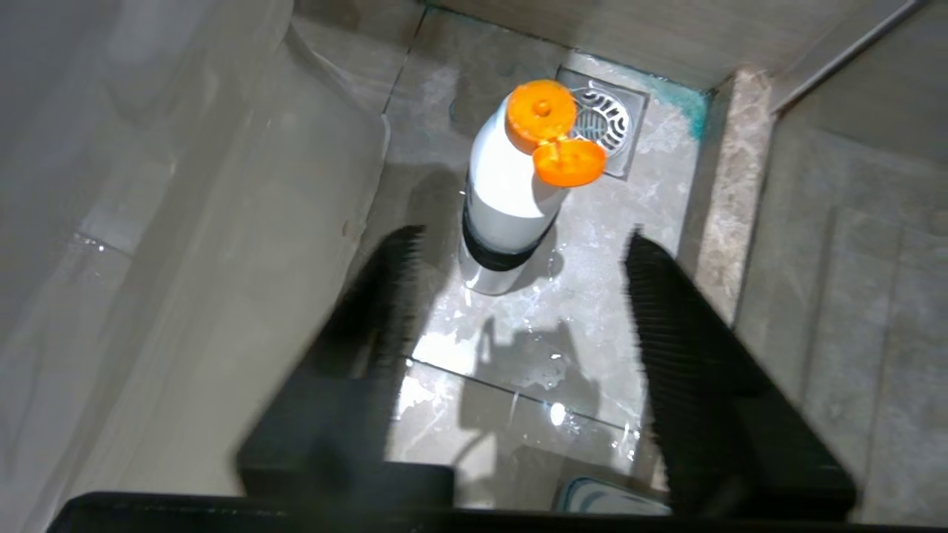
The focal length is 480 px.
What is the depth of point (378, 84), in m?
0.51
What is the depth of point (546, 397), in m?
0.45
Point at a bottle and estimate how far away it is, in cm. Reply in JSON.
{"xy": [554, 165], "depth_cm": 19.9}
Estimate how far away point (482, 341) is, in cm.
46.1
